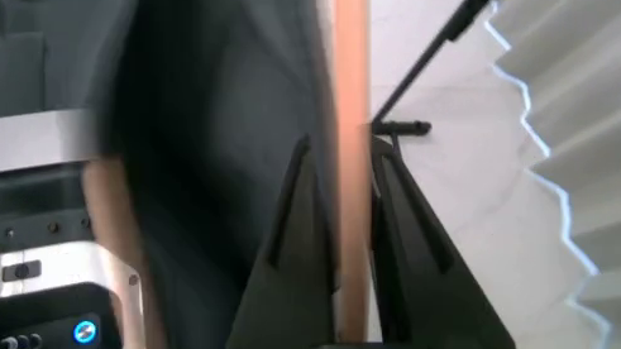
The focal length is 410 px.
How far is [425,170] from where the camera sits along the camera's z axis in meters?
1.256

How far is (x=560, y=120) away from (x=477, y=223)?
0.443 metres

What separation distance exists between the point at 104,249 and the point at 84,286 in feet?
0.101

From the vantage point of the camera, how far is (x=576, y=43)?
49.05 inches

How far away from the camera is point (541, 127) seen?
1.369 meters

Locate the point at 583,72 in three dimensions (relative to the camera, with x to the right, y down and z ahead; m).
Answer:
(0.825, -0.308, 1.213)

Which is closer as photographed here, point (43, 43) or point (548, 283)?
point (43, 43)

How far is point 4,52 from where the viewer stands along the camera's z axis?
359 millimetres

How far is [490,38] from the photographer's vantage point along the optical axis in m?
1.516

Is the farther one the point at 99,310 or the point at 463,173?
the point at 463,173

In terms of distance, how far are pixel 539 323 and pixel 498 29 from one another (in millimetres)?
1030

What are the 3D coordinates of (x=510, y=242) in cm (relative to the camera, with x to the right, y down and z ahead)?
(60.3, 20.3, 123.9)

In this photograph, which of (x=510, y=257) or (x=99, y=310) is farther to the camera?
(x=510, y=257)

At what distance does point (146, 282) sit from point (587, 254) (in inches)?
52.98

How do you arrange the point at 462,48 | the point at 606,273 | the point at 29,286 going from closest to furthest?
the point at 29,286 → the point at 606,273 → the point at 462,48

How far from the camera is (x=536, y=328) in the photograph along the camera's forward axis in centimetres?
116.9

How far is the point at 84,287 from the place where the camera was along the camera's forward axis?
32.0 cm

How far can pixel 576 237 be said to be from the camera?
1.261 m

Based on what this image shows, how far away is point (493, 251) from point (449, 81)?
1.912 ft

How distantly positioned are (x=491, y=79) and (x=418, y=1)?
1.295 ft

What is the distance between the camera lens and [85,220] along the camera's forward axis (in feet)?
1.136

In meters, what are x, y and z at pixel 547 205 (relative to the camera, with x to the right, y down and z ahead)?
(0.758, 0.098, 1.309)

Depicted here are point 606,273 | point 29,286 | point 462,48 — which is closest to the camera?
point 29,286
